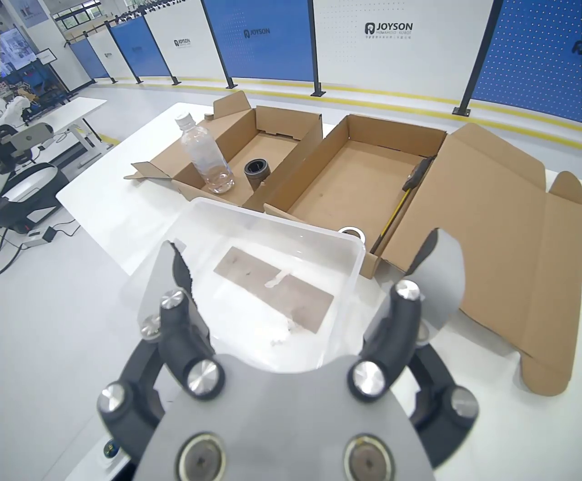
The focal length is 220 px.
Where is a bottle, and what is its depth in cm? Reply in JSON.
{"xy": [198, 144], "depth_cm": 41.6}
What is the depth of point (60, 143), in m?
3.057
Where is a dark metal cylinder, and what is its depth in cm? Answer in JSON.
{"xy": [257, 171], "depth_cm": 46.7}
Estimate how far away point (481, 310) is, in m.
0.255
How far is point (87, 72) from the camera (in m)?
4.955
